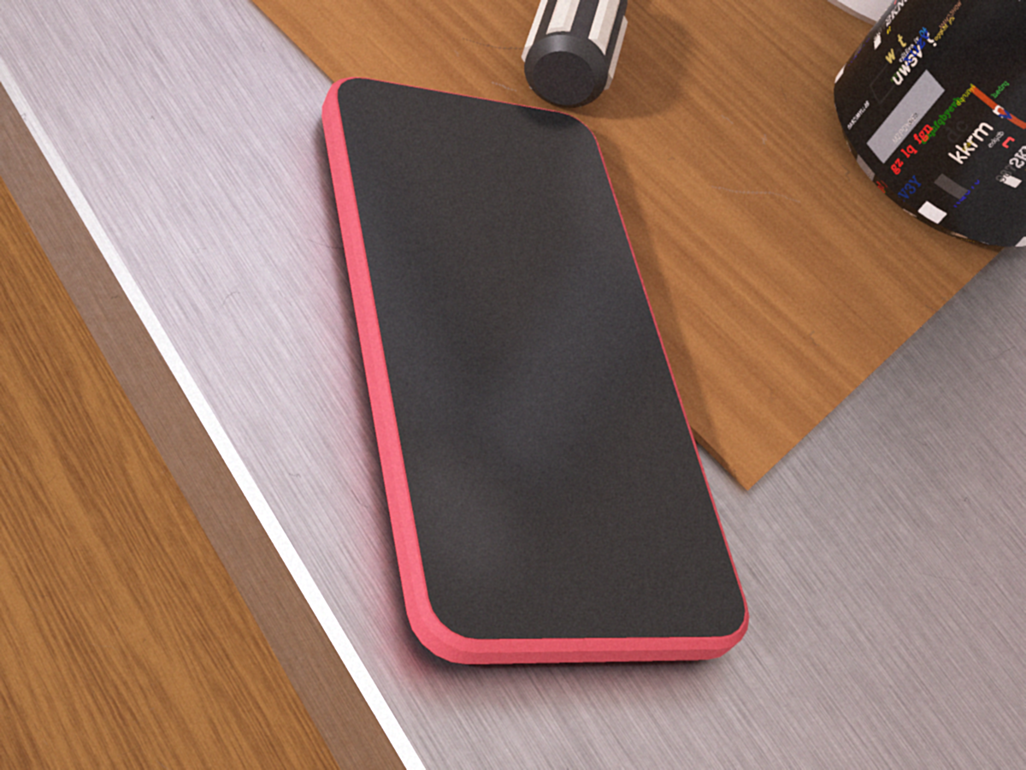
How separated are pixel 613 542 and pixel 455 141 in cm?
11.5

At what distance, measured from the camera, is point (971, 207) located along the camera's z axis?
40.7 centimetres

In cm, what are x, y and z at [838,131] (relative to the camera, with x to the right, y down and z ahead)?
(10.3, -8.0, 43.4)

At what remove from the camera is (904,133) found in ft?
1.329

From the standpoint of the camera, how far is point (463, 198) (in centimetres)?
33.3

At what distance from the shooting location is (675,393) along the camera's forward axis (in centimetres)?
32.2

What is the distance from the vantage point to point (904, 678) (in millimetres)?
312

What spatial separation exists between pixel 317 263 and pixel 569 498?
81mm

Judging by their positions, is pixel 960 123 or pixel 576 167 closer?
pixel 576 167

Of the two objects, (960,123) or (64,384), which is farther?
(64,384)

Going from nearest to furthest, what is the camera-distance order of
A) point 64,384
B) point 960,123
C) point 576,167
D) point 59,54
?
point 59,54 < point 576,167 < point 960,123 < point 64,384

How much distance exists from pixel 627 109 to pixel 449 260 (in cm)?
10.5

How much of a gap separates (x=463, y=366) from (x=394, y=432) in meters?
0.026

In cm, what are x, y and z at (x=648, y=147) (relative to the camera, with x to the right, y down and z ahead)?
(3.8, -6.7, 38.9)

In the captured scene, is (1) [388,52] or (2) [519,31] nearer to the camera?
(1) [388,52]

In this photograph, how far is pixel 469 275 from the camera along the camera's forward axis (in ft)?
1.044

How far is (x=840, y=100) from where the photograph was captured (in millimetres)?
428

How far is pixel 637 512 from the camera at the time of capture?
0.296 meters

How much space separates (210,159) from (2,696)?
37.71 inches

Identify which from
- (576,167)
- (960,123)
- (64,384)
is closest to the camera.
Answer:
(576,167)

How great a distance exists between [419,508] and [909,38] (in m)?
0.223

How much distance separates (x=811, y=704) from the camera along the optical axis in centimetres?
29.7

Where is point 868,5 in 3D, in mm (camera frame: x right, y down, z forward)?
(123, -131, 475)
